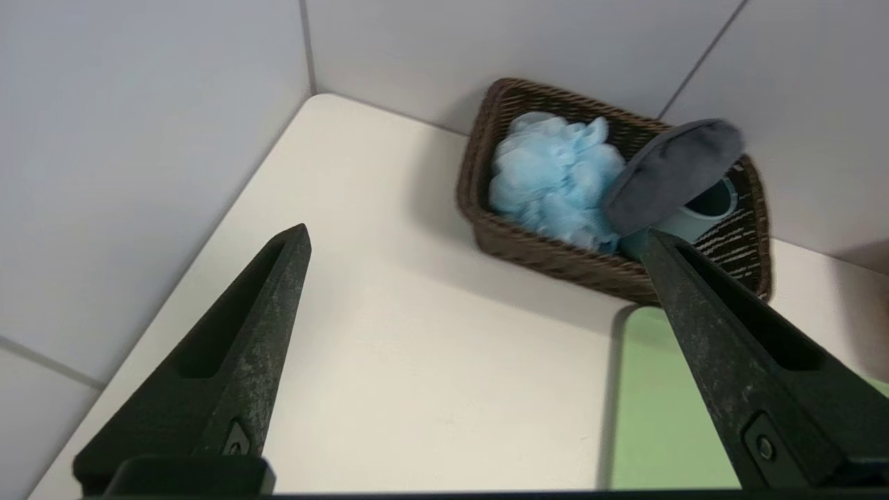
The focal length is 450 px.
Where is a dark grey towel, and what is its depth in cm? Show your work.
Position in the image: (686, 158)
Opposite edges: (650, 141), (690, 200)
Apparent size = sqrt((690 - 650)^2 + (200 - 141)^2) = 71 px
Physical size ≈ 5.9 cm
Depth = focal length * physical size / apparent size = 450 * 5.9 / 71 = 37.4 cm
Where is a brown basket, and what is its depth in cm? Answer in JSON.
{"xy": [733, 244], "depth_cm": 44.5}
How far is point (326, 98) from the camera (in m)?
0.58
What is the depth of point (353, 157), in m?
0.53
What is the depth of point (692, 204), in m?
0.46
